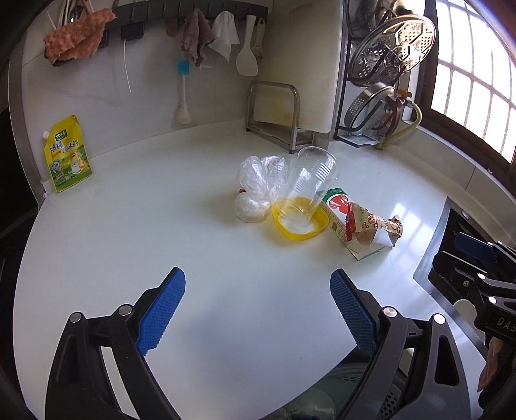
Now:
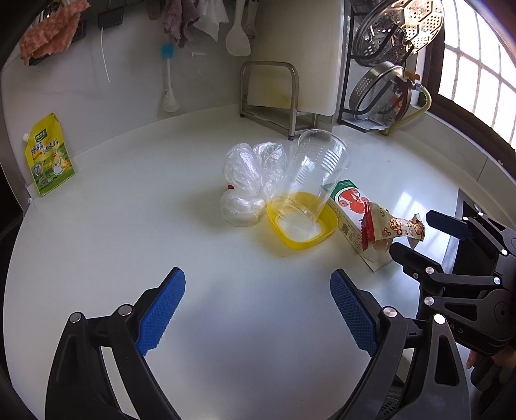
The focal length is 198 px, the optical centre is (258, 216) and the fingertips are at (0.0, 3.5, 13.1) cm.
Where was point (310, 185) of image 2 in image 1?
[306, 191]
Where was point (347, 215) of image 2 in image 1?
[336, 215]
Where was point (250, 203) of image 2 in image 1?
[258, 204]
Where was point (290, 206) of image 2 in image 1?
[290, 206]
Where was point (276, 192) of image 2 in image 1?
[279, 196]
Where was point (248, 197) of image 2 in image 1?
[257, 199]
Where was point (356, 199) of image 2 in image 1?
[345, 203]
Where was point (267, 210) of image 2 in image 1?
[272, 209]
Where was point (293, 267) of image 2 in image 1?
[291, 256]
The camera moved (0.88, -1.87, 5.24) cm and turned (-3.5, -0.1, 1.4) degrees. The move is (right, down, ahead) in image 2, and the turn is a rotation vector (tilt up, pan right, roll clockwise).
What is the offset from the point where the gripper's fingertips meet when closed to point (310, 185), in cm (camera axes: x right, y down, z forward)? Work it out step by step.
Same point in image 1: (306, 191)
Lens distortion: small
Without the rotation = (306, 191) rotated by (3.5, 0.1, -1.4) degrees = (306, 177)
Disparity in y = 177 − 185 = -8 px, too small to triangulate
Estimated depth ≈ 20.2 cm
Right of the camera ≈ 5.6 cm
Down from the camera ≈ -3.3 cm
Offset = (right, down, depth) − fingertips = (5.6, -3.3, 20.2) − (0.0, 3.5, 13.1) = (5.6, -6.8, 7.1) cm
Is that point where the fingertips would close? no
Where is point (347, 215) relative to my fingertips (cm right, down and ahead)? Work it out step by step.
Same point in image 1: (336, 215)
Lens distortion: small
Without the rotation = (336, 215) rotated by (3.5, 0.1, -1.4) degrees = (336, 201)
Disparity in y = 201 − 215 = -14 px
Pixels from centre = 201 − 216 = -15 px
Depth = (focal length × move down − pixels from centre × move ahead) ÷ disparity = (198 × (-1.87) − (-15) × 5.24) ÷ (-14) = (-370.26 − (-78.6)) ÷ (-14) = -291.66 ÷ (-14) = 20.8 cm
Right of the camera ≈ 10.2 cm
Down from the camera ≈ -0.1 cm
Offset = (right, down, depth) − fingertips = (10.2, -0.1, 20.8) − (0.0, 3.5, 13.1) = (10.2, -3.6, 7.7) cm
Is that point where the fingertips would close? no
